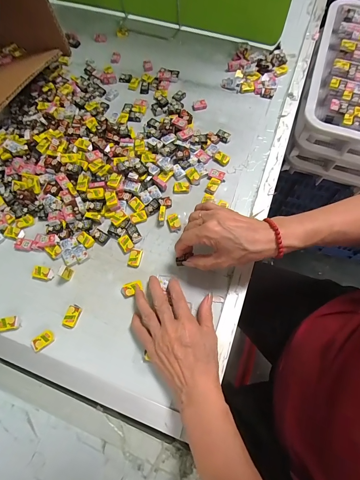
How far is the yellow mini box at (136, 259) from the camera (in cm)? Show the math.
Opposite edges: (137, 249), (132, 267)
True size ~ 2.9 cm
Size in the image = sqrt((137 - 132)**2 + (267 - 249)**2) = 19 px
Focal length ~ 260 px
Depth = focal length * true size / size in the image = 260 * 2.9 / 19 = 39.7 cm
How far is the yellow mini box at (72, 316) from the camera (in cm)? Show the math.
Opposite edges: (77, 305), (66, 328)
True size ~ 3.5 cm
Size in the image = sqrt((77 - 66)**2 + (328 - 305)**2) = 25 px
Depth = focal length * true size / size in the image = 260 * 3.5 / 25 = 36.4 cm
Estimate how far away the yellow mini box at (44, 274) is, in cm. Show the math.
Opposite edges: (32, 271), (54, 276)
True size ~ 3.3 cm
Size in the image = sqrt((54 - 32)**2 + (276 - 271)**2) = 23 px
Depth = focal length * true size / size in the image = 260 * 3.3 / 23 = 37.3 cm
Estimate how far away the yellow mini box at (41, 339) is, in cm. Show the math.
Opposite edges: (32, 348), (53, 333)
True size ~ 3.4 cm
Size in the image = sqrt((53 - 32)**2 + (348 - 333)**2) = 26 px
Depth = focal length * true size / size in the image = 260 * 3.4 / 26 = 34.0 cm
